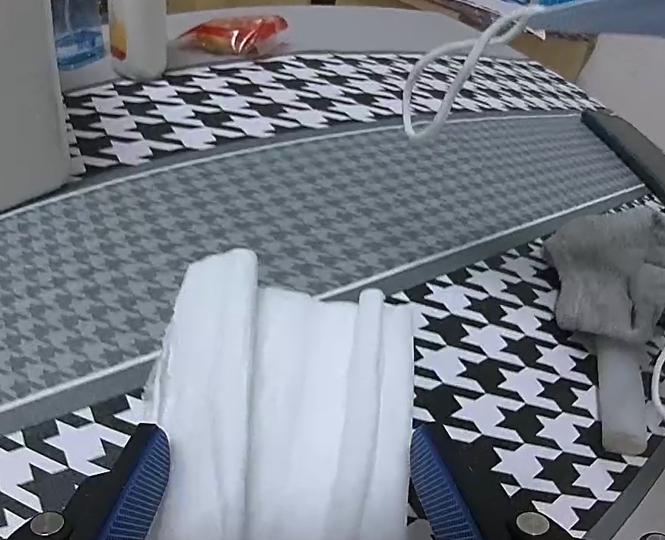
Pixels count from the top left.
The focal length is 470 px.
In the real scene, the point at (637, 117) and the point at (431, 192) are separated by one thousand seventy millimetres, point to point.
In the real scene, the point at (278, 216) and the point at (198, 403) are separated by one hundred five millimetres, point to point.
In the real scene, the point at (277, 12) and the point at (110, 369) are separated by four hundred fifty-two millimetres, point to point.
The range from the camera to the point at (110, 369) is one hundred thirty-seven millimetres.
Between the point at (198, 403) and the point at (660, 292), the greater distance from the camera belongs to the point at (660, 292).
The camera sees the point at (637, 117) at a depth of nine hundred fifty millimetres.
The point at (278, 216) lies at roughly two hundred five millimetres from the camera.
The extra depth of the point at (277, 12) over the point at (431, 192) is two hundred nineteen millimetres.
